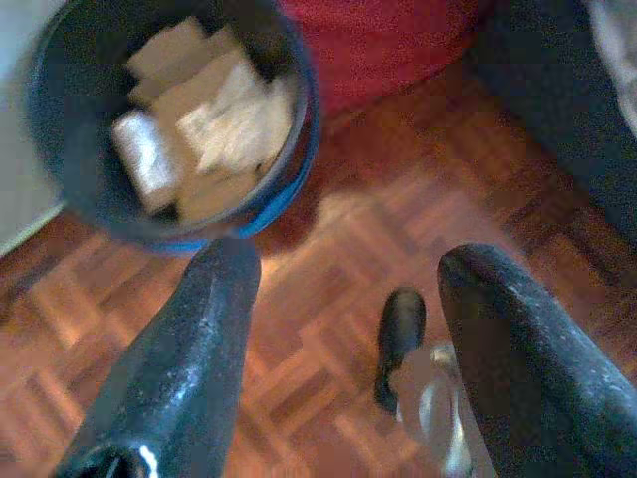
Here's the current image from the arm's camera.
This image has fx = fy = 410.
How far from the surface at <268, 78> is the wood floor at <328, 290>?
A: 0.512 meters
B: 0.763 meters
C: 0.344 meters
C: 0.344 meters
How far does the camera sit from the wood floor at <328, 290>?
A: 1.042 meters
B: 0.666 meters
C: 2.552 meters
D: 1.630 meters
B: 0.666 meters
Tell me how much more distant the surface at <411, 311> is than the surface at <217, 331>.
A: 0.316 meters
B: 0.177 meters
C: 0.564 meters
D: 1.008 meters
C: 0.564 meters
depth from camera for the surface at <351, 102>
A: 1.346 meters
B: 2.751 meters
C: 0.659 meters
C: 0.659 meters
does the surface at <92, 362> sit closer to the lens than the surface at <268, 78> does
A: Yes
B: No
B: No
